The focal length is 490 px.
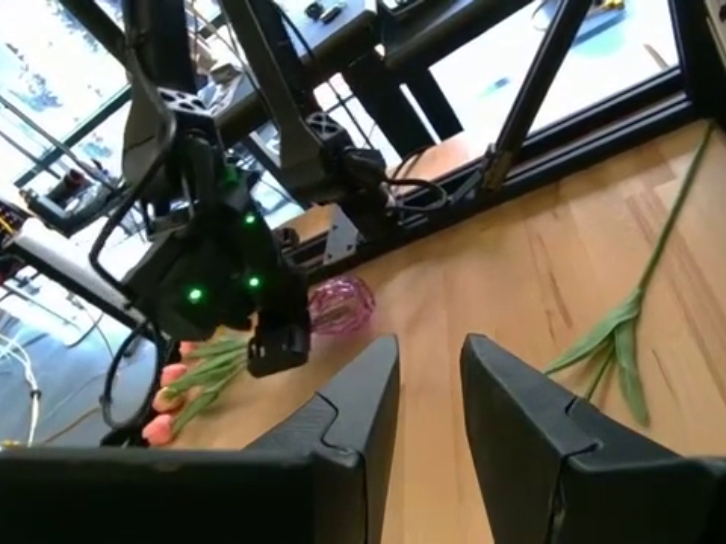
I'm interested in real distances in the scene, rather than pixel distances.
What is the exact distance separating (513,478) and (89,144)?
3.96 m

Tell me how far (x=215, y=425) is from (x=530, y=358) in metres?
0.38

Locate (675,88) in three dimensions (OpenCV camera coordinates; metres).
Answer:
(0.311, -0.183, 0.473)

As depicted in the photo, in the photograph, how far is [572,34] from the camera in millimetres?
402

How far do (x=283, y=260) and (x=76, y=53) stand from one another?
3428 mm

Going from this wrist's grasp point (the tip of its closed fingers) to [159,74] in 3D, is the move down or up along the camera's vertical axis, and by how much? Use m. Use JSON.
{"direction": "up", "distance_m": 0.169}

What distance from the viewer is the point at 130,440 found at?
0.64 metres

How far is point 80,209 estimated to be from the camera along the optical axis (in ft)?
6.91

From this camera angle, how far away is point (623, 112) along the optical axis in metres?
0.50

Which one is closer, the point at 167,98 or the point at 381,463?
the point at 381,463

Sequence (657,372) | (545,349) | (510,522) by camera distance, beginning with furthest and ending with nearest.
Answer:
(545,349), (657,372), (510,522)

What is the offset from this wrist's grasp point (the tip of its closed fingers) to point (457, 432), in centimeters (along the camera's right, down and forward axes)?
(6.3, 11.2, 28.7)

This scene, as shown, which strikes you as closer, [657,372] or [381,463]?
[381,463]

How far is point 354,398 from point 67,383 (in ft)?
11.88

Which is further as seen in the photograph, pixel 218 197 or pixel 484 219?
pixel 484 219

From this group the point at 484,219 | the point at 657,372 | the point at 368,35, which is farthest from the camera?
the point at 368,35

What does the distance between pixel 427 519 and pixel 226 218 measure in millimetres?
277

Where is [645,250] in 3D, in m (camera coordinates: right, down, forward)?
(0.236, -0.018, 0.398)

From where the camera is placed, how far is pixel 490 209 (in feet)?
1.78

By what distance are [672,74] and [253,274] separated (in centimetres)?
45.7

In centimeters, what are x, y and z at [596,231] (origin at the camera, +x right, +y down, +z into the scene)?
(21.4, -3.7, 43.8)

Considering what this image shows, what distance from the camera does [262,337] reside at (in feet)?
1.47

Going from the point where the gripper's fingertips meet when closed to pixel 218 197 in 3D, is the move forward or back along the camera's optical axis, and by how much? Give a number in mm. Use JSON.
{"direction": "forward", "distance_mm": 267}

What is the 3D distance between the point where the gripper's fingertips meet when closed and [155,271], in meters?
0.30

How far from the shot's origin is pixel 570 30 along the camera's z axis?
40.1 centimetres

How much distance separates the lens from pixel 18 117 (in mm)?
3249

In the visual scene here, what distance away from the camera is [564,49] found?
411mm
